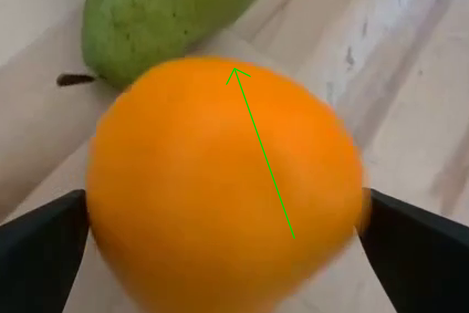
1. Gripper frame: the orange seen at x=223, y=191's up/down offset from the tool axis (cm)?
up 1.9
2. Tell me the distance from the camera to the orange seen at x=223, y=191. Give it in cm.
7.7
